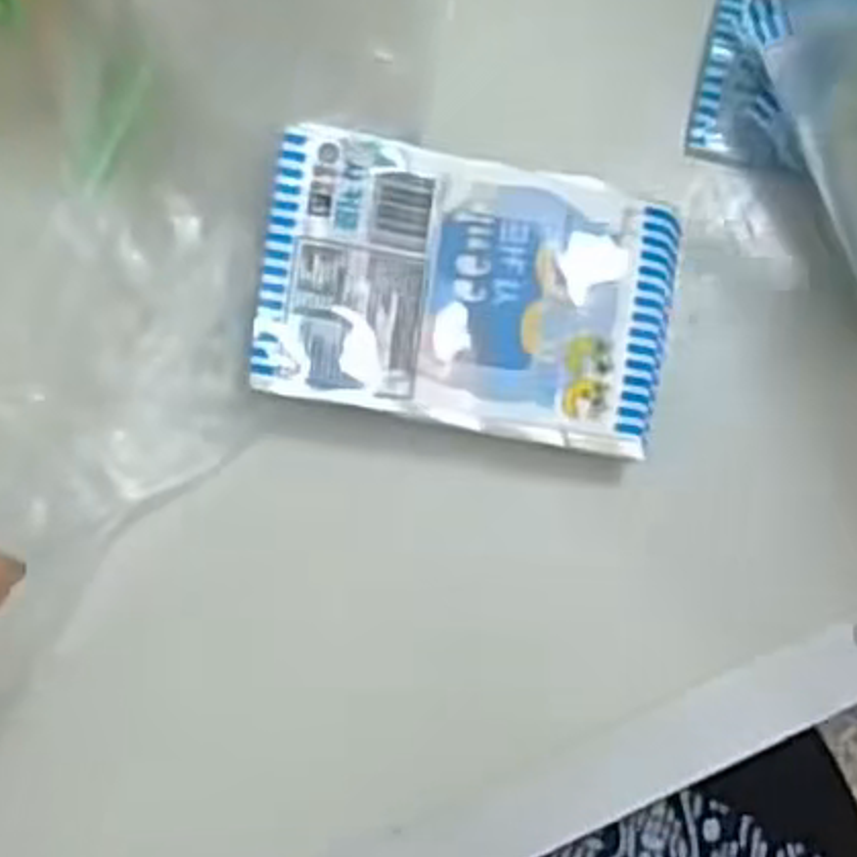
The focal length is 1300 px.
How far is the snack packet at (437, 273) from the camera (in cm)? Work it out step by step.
Edge pixels: (261, 254), (669, 330)
Physical span ≈ 11.4 cm
Span in pixels = √((669 - 261)² + (330 - 254)²) = 415 px
Distance from the camera = focal length · physical span / span in pixels = 1300 · 11.4 / 415 = 35.7 cm
